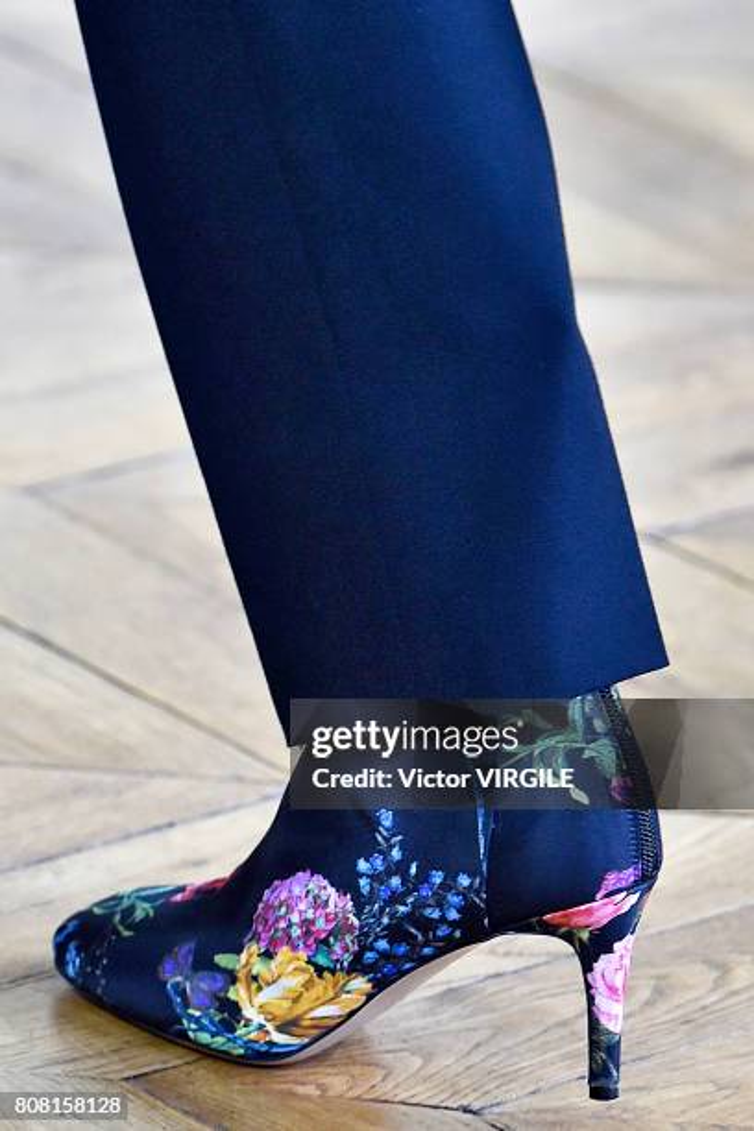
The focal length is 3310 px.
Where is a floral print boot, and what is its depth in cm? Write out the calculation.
Pixel: (381, 910)
Edges: (76, 987), (658, 838)
Apparent span = sqrt((658 - 76)^2 + (987 - 838)^2) = 601 px
Actual span: about 23.0 cm
Distance = focal length * actual span / apparent span = 3310 * 23.0 / 601 = 126.7 cm
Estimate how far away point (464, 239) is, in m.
1.17
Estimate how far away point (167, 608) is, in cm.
173.3
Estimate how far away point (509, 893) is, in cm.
124.3
